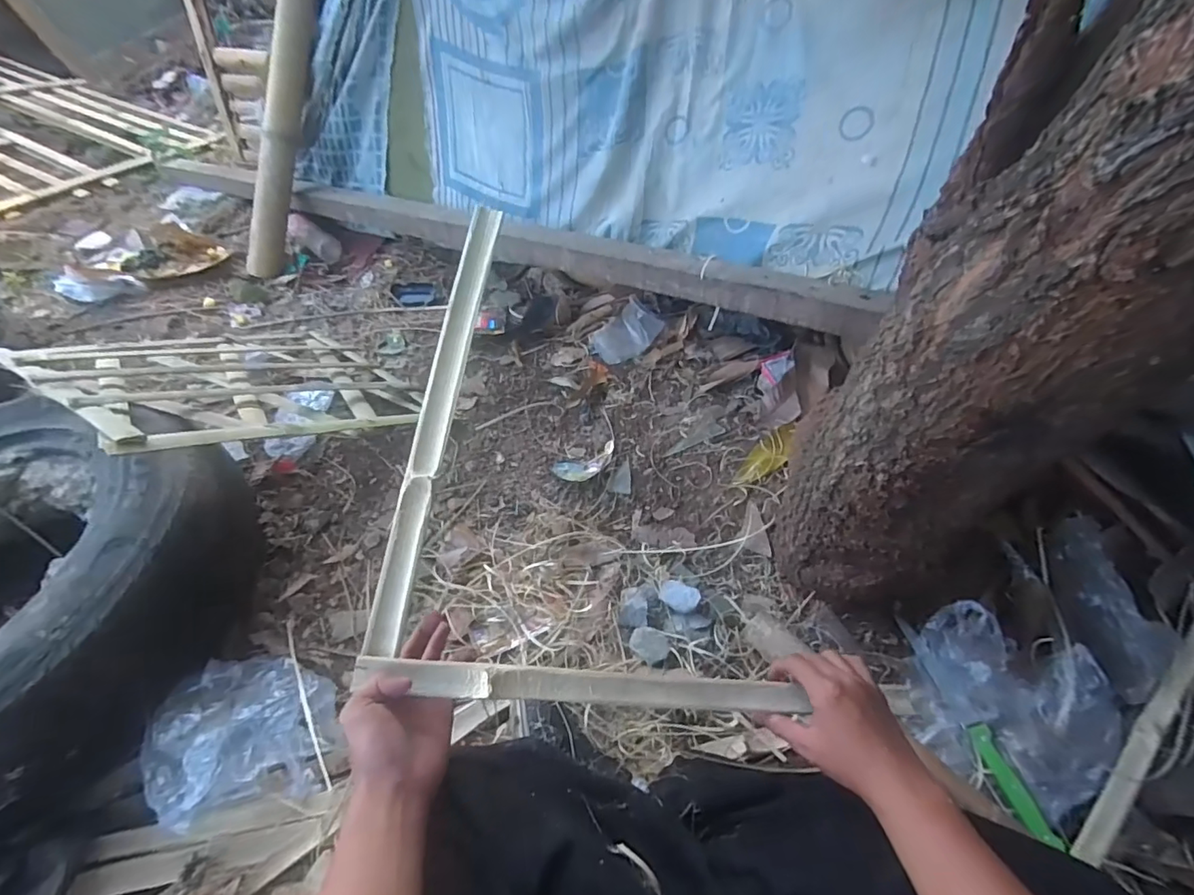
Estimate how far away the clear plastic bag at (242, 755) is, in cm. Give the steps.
Edges: (140, 750), (344, 750)
Real size ≈ 23.1 cm
Size in pixels = 344 - 140 = 204 px
Focal length ≈ 530 px
Distance from the camera = focal length * real size / size in pixels = 530 * 23.1 / 204 = 60.0 cm
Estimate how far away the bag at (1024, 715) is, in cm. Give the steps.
Edges: (901, 626), (1118, 754)
Real size ≈ 27.5 cm
Size in pixels = sqrt((1118 - 901)^2 + (754 - 626)^2) = 252 px
Distance from the camera = focal length * real size / size in pixels = 530 * 27.5 / 252 = 57.8 cm
